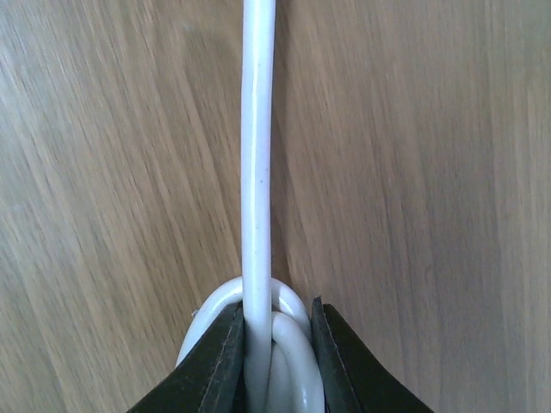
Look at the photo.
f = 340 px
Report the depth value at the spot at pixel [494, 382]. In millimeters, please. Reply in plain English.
The spot at pixel [494, 382] has a depth from the camera of 136 mm.

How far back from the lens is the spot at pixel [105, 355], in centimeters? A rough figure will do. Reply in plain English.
Measured from the camera, the spot at pixel [105, 355] is 9 cm away.

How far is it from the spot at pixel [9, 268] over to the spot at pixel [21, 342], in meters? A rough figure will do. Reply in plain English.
A string stretched from the spot at pixel [9, 268] to the spot at pixel [21, 342] would measure 0.02 m.

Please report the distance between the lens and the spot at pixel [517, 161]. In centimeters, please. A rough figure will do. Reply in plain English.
Seen from the camera, the spot at pixel [517, 161] lies at a depth of 12 cm.

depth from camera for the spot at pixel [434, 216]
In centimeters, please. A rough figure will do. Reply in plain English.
Relative to the camera, the spot at pixel [434, 216] sits at a depth of 11 cm.

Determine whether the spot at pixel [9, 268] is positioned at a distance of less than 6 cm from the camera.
No.

